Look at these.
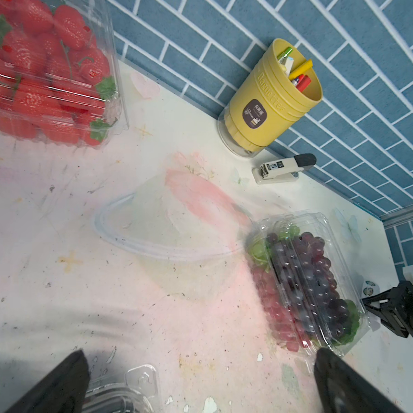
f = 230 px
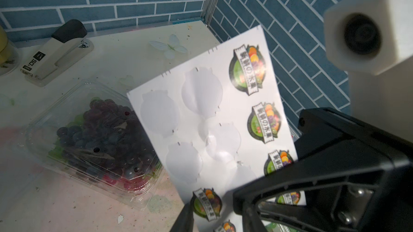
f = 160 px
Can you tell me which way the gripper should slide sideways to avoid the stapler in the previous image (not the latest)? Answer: left
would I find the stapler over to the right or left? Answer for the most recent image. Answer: left
